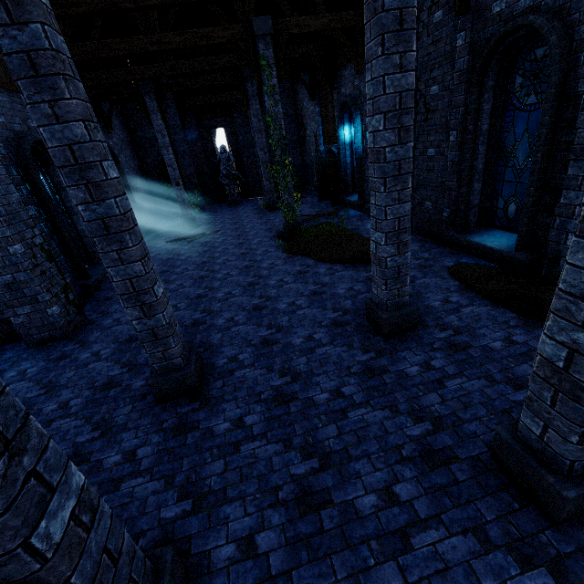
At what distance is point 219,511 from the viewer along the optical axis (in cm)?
319

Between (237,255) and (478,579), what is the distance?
399 inches

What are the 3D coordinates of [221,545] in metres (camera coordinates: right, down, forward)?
(-0.70, 2.52, 2.91)

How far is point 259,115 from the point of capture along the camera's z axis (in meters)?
15.5

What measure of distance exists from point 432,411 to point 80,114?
546 centimetres

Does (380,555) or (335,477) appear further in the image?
(335,477)

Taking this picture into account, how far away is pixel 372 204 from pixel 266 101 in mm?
7982

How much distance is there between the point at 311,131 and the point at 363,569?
1986cm

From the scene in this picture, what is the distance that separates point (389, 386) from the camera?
4348 millimetres

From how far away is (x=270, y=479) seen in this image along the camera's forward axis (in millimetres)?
3404

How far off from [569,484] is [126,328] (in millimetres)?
8063

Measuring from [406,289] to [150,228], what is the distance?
53.5 feet

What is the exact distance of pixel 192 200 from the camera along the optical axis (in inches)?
806

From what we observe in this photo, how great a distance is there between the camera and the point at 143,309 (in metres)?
4.14

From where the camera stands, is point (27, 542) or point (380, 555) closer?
point (27, 542)

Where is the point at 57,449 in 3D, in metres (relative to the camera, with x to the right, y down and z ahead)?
(-1.36, 0.91, 1.70)

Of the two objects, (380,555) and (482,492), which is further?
(482,492)

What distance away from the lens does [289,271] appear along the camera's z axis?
349 inches

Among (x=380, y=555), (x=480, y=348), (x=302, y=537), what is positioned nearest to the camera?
(x=380, y=555)

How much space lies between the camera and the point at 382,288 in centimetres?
505

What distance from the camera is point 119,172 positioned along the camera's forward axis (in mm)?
14766

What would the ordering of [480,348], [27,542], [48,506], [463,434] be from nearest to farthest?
[27,542] → [48,506] → [463,434] → [480,348]

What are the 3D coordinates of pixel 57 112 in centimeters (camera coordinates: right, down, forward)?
(-245, -188, 306)
